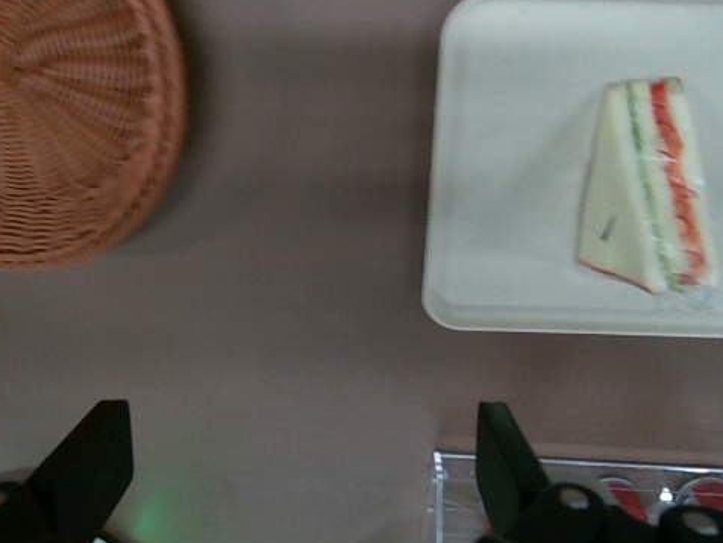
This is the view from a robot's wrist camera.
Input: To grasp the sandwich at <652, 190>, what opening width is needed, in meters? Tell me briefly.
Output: Width-wise, the sandwich at <652, 190> comes in at 0.083 meters.
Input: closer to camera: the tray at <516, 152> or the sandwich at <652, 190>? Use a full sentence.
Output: From the camera's viewpoint, the closer of the tray at <516, 152> and the sandwich at <652, 190> is the sandwich.
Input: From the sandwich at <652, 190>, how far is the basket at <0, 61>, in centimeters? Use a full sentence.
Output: The distance from the sandwich at <652, 190> to the basket at <0, 61> is 44.4 centimeters.
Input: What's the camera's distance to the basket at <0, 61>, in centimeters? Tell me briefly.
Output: The basket at <0, 61> is at a depth of 40.5 centimeters.
